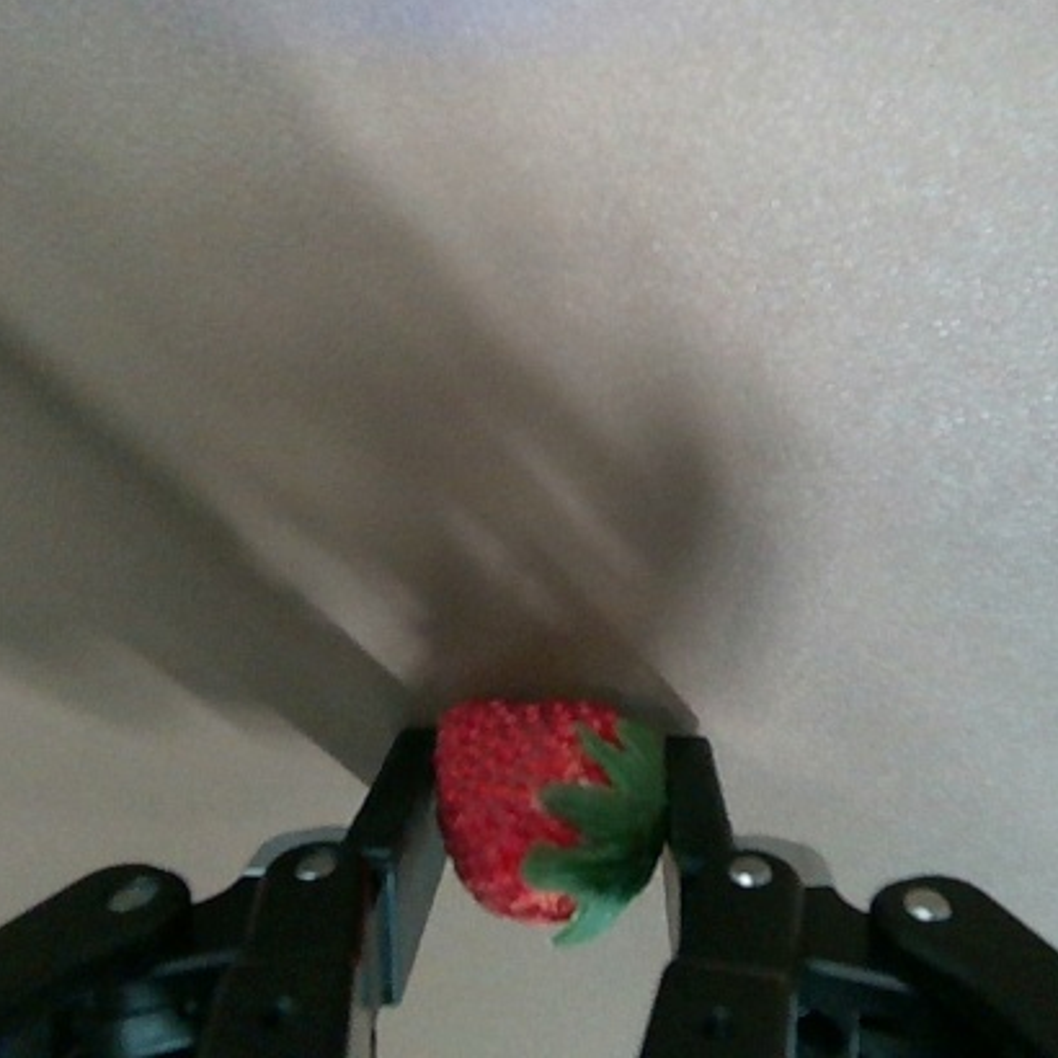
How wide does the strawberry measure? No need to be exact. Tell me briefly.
Something like 31mm.
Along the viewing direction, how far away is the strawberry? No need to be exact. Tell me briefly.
It's about 137mm away.
